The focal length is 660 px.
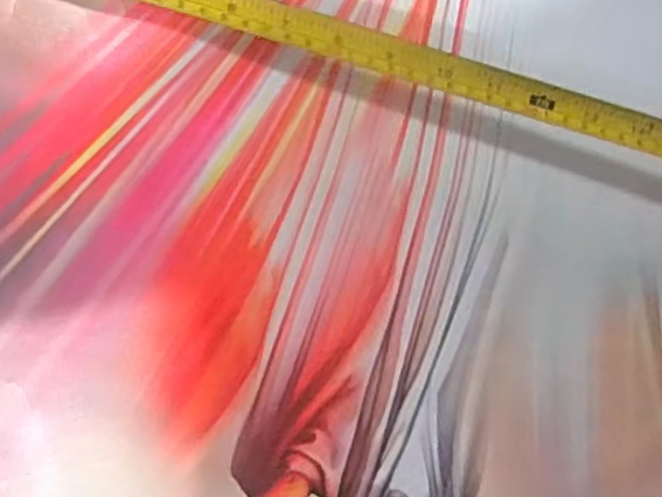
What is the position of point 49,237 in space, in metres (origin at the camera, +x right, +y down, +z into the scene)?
(-0.130, -0.005, 0.295)

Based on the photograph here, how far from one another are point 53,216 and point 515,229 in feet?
0.747

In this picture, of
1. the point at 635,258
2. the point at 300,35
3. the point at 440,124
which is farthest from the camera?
the point at 635,258

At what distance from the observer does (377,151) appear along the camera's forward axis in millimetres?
320

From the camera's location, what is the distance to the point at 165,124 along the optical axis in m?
0.297

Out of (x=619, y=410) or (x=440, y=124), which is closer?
(x=440, y=124)

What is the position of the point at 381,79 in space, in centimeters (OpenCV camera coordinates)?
(2.4, -8.2, 31.8)

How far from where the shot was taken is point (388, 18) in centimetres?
31.8

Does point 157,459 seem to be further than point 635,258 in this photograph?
No

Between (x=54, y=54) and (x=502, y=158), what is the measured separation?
22.1 centimetres

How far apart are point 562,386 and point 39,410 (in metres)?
0.266

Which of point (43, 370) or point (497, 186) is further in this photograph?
point (497, 186)

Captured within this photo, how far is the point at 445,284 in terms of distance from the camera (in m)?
0.343

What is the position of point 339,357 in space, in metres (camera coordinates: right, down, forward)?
(0.003, 0.054, 0.338)

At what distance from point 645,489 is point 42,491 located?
1.036ft

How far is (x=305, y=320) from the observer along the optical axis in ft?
1.084

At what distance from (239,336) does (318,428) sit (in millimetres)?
63

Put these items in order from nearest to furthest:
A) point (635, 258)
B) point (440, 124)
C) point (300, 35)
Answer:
point (300, 35) → point (440, 124) → point (635, 258)

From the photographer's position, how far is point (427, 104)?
1.066ft

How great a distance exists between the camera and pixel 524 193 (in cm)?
34.2

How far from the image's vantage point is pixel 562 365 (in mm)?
367

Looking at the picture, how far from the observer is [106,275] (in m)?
0.303
